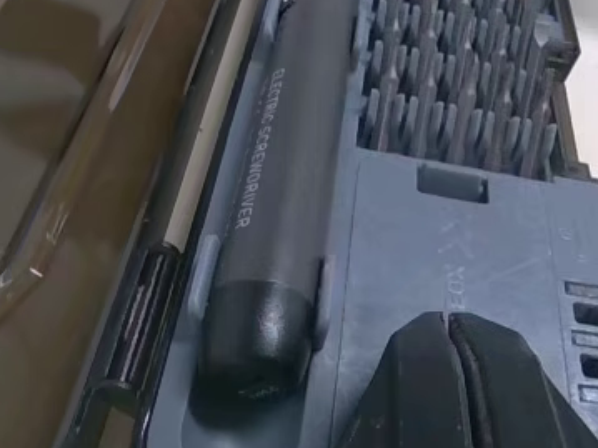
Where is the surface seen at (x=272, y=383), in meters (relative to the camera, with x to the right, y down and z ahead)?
(-0.004, 0.023, 0.092)

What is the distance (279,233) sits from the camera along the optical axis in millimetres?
105

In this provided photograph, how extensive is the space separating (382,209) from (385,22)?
0.056m

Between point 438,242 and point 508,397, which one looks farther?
point 438,242

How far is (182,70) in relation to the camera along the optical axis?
0.157 meters

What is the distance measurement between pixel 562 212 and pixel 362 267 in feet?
0.144

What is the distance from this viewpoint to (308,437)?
90mm

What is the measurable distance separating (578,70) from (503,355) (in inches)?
4.73

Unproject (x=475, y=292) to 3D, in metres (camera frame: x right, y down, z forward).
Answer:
(0.030, 0.012, 0.109)

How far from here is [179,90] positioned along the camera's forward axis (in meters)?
0.153

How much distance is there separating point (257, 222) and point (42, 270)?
0.126 feet

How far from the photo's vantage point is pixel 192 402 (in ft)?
0.307

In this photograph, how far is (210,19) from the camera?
15.5 centimetres

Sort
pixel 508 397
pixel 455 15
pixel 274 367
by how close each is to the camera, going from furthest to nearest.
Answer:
pixel 455 15 > pixel 274 367 > pixel 508 397

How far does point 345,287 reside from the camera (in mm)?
107

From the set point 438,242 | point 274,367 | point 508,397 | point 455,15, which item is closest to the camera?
point 508,397

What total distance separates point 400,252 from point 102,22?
95 millimetres

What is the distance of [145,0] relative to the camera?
0.561ft

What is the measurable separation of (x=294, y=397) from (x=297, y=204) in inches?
1.28

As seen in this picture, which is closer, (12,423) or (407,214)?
(12,423)

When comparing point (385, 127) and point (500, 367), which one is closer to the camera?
point (500, 367)

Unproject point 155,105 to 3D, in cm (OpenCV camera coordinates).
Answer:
(-3.0, -2.5, 14.8)

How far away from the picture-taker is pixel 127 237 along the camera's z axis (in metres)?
0.124
